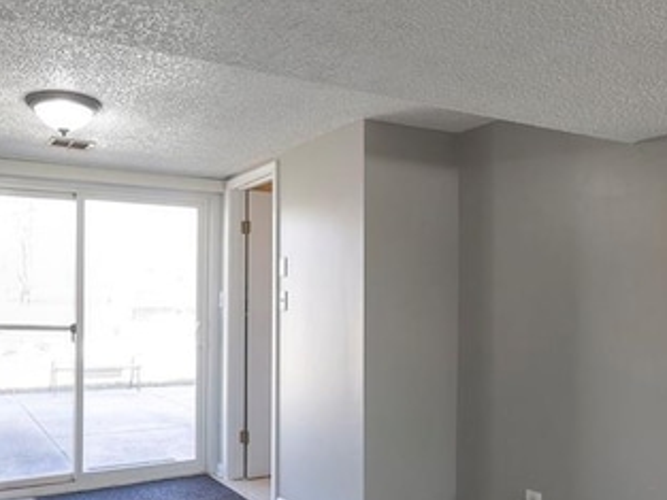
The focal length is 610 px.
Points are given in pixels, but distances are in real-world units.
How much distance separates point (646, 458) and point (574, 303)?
708 millimetres

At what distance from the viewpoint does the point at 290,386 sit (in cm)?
358

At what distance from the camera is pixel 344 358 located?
3.19 metres

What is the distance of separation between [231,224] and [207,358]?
103 cm

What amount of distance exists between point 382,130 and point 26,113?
1.78 meters

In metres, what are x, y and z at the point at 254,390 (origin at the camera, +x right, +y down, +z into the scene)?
(-0.61, 1.07, 4.48)

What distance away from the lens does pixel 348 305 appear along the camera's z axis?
3.18m

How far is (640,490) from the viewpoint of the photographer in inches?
103

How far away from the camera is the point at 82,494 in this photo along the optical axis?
12.5ft

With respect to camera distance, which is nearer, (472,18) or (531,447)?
(472,18)

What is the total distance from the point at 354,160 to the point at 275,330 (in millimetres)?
1181

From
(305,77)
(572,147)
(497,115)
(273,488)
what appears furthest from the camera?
(273,488)

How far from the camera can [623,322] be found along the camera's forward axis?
2733 millimetres

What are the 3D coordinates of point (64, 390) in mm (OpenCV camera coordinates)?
(-1873, 980, 3944)

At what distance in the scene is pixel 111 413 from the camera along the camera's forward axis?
4.15 meters

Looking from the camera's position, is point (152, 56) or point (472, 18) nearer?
point (472, 18)

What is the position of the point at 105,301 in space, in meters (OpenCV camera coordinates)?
(-1.65, 0.37, 4.16)

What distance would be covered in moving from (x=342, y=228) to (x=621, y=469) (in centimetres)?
167

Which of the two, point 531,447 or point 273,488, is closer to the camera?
point 531,447

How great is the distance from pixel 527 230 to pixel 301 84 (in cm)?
135

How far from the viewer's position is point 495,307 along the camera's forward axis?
10.7 ft

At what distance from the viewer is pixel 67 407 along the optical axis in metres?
3.95

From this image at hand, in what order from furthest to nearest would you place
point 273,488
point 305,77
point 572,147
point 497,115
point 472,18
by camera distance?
point 273,488 > point 572,147 > point 497,115 > point 305,77 > point 472,18
